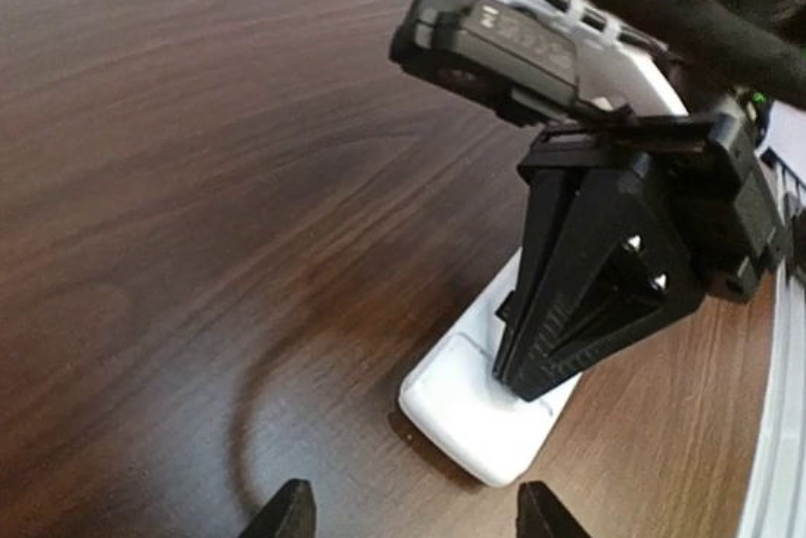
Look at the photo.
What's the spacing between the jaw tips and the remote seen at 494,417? approx. 0.074 metres
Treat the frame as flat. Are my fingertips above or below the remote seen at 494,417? below
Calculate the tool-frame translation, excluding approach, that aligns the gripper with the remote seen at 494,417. right 0.027 metres and down 0.033 metres
